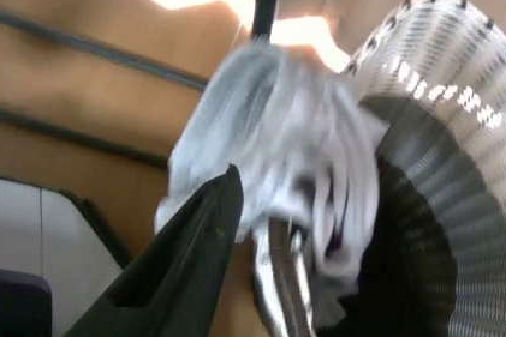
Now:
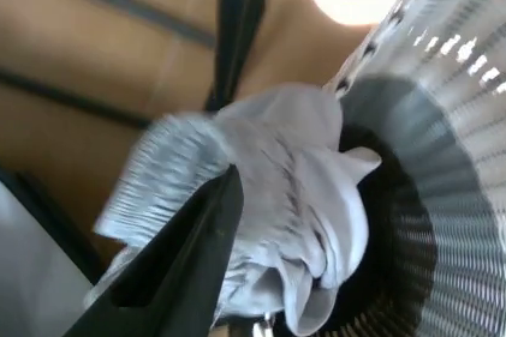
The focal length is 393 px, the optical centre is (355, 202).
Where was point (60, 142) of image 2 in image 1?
[111, 186]
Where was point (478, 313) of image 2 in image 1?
[504, 315]
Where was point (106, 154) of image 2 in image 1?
[150, 195]
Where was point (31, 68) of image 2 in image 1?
[93, 125]
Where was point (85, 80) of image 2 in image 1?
[136, 133]
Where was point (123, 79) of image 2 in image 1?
[166, 131]
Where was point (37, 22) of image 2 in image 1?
[101, 88]
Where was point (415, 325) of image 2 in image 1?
out of view
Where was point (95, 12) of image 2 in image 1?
[147, 78]
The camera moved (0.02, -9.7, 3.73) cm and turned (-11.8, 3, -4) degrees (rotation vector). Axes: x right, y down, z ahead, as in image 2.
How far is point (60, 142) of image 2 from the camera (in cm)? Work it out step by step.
Match in image 1: (111, 186)
Lens distortion: small
Corrected for the turn = (111, 186) rotated by (11.8, -3, 4) degrees = (77, 82)
Parallax in y = 82 - 142 = -60 px
Pixels from centre = 82 - 202 = -120 px
Depth = (focal length * move down - pixels from centre * move ahead) / parallax = (393 * (-9.7) - (-120) * 3.73) / (-60) = (-3812.1 - (-447.6)) / (-60) = -3364.5 / (-60) = 56.1 cm
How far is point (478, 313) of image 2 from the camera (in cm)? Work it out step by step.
Match in image 1: (504, 315)
Lens distortion: small
Corrected for the turn = (504, 315) rotated by (11.8, -3, 4) degrees = (471, 239)
Parallax in y = 239 - 313 = -74 px
Pixels from centre = 239 - 202 = 37 px
Depth = (focal length * move down - pixels from centre * move ahead) / parallax = (393 * (-9.7) - 37 * 3.73) / (-74) = (-3812.1 - 138.01) / (-74) = -3950.11 / (-74) = 53.4 cm
